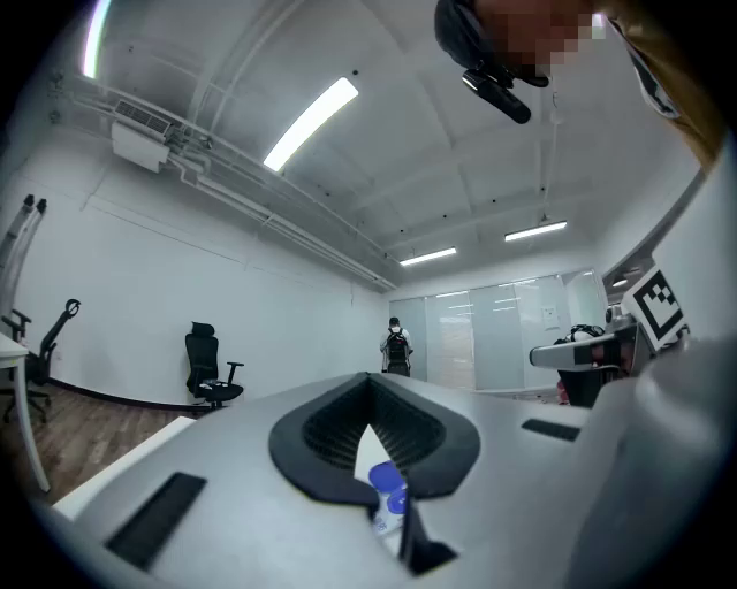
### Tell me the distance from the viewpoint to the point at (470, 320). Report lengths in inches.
approx. 145.8 inches

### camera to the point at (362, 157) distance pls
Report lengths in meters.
approx. 2.302 meters

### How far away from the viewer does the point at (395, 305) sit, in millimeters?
approx. 5033 millimeters

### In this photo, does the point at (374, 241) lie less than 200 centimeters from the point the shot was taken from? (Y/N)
N

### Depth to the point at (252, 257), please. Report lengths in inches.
approx. 92.2 inches

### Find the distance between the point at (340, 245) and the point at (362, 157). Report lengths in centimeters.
approx. 189.9 centimeters

